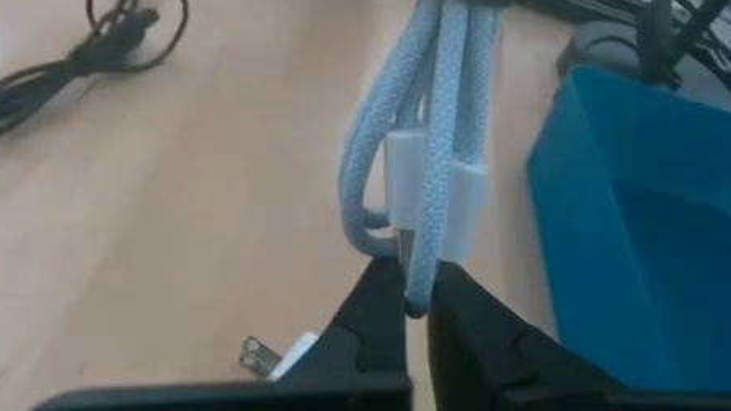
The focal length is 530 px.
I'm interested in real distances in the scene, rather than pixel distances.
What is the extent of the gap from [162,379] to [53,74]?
162mm

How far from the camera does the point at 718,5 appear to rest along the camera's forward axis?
386mm

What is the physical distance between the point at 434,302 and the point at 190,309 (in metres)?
0.159

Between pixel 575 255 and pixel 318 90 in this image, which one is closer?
pixel 575 255

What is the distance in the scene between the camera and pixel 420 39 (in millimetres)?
88

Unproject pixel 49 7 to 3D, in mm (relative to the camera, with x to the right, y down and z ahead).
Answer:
(-193, -121, 324)

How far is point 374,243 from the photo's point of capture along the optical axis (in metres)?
0.100

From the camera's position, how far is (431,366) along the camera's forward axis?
0.086m

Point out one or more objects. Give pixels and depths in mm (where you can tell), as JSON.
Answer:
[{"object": "pale blue bundled cable", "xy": [434, 100]}, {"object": "blue bin", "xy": [697, 263], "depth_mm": 328}]

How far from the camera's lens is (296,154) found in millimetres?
297

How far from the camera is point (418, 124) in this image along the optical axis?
3.70 inches

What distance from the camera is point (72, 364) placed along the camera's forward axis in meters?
0.193

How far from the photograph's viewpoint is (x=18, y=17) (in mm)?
309

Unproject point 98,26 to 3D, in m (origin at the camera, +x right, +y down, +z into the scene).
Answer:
(-0.145, -0.097, 0.289)

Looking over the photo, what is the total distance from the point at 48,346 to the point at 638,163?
35.0cm

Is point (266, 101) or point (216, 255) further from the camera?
point (266, 101)

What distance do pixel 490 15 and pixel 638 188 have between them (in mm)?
323

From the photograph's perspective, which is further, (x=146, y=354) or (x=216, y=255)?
(x=216, y=255)
